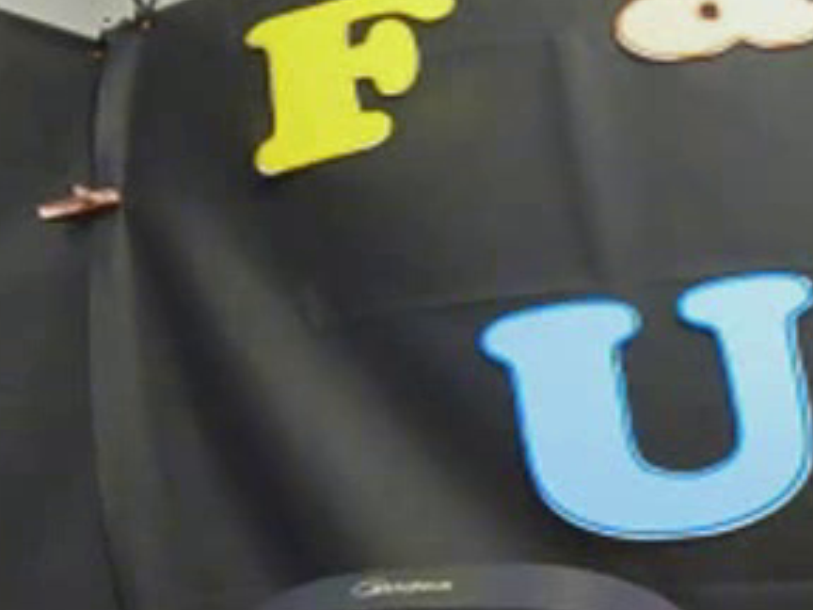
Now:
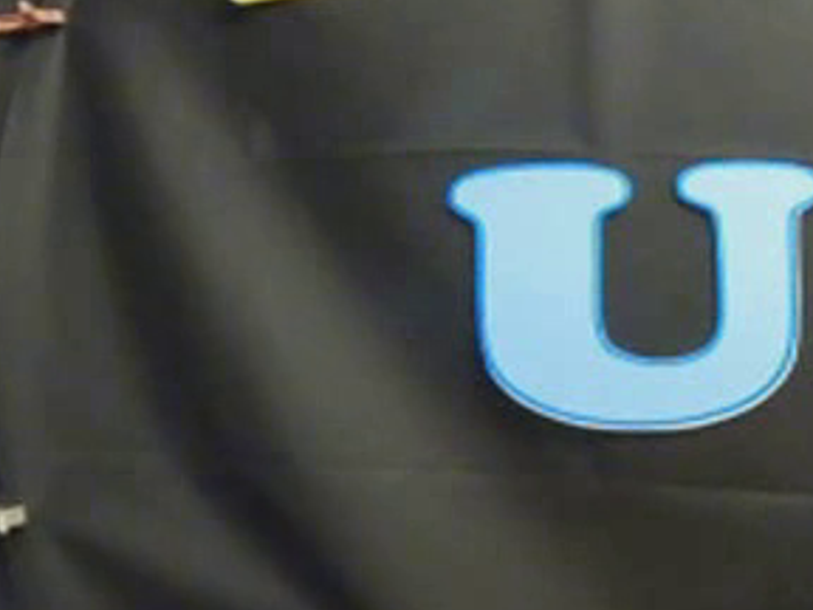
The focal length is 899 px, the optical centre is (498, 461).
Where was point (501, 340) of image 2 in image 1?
[549, 469]
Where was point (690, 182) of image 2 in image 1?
[690, 303]
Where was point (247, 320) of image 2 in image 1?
[326, 468]
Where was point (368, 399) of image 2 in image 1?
[440, 529]
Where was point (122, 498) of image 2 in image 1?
out of view
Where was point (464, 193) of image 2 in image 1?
[494, 339]
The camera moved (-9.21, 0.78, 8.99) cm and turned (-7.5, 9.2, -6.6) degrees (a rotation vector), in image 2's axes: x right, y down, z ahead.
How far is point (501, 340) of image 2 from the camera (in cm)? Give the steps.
Same point in image 1: (549, 469)
Lens distortion: too large to triangulate
Estimated depth ≈ 82.3 cm
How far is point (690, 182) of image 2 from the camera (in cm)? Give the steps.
Same point in image 1: (690, 303)
Lens distortion: too large to triangulate
Estimated depth ≈ 76.0 cm
